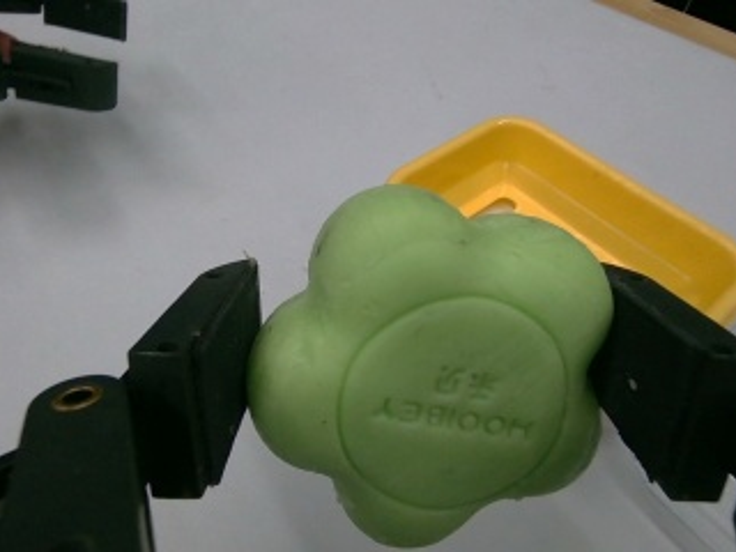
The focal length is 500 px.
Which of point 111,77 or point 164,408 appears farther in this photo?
point 111,77

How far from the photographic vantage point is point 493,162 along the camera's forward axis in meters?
0.240

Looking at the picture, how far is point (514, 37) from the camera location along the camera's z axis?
34.8cm

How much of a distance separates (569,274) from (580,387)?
20 mm

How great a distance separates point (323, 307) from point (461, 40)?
32.9cm

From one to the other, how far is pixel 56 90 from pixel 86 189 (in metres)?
0.054

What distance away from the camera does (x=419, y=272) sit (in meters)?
0.071

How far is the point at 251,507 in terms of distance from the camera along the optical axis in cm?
16.6

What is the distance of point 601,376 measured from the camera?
0.085 meters

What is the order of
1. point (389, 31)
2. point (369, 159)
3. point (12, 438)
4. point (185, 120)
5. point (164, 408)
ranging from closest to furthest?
1. point (164, 408)
2. point (12, 438)
3. point (369, 159)
4. point (185, 120)
5. point (389, 31)

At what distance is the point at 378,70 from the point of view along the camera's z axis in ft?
1.070

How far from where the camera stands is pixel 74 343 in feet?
0.674

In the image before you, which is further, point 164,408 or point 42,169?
point 42,169

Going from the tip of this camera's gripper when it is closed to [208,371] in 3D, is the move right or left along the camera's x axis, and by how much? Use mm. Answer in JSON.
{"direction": "left", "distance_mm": 33}

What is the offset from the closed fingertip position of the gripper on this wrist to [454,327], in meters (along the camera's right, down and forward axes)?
(0.002, 0.001, -0.040)

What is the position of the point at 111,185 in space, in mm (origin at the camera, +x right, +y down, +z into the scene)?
(-135, -48, 264)

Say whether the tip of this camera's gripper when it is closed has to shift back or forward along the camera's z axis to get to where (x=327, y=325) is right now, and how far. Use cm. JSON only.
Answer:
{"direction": "back", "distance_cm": 3.7}

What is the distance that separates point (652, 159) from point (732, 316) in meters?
0.129

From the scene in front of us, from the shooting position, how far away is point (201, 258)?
0.758 ft

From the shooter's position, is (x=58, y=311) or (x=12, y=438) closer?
(x=12, y=438)

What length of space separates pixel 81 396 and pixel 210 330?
0.019 meters

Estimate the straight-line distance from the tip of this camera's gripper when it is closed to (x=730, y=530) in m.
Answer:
0.137

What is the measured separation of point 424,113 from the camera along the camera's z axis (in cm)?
29.6

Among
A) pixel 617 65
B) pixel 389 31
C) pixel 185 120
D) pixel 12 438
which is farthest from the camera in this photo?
pixel 389 31

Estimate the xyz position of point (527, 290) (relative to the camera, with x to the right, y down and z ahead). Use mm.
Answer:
(24, 2, 74)

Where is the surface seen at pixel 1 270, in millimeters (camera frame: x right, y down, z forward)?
(-169, -3, 231)

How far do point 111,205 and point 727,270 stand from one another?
0.275m
